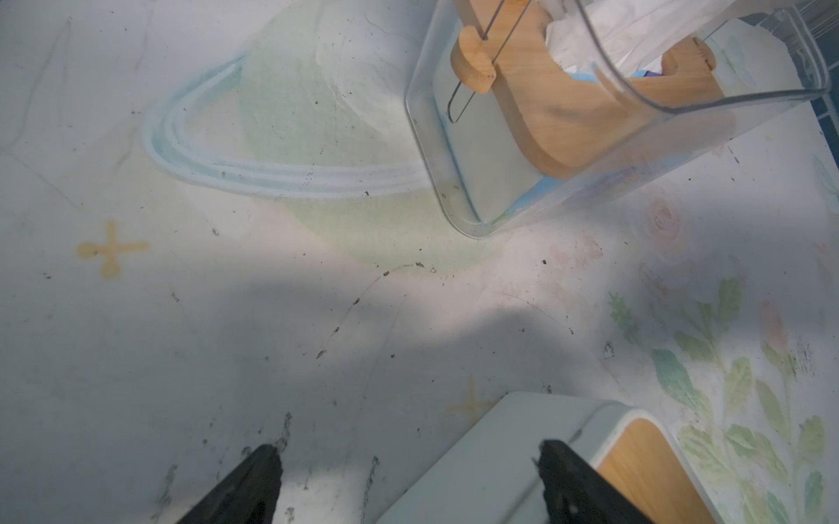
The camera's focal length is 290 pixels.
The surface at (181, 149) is 0.0 centimeters above the table.
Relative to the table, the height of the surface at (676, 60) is 7.4 centimeters.
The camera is 15.7 centimeters above the table.
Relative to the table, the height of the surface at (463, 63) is 7.5 centimeters.
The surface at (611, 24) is 9.6 centimeters above the table.
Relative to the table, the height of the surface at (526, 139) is 7.5 centimeters.
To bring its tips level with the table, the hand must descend 5.8 centimeters.
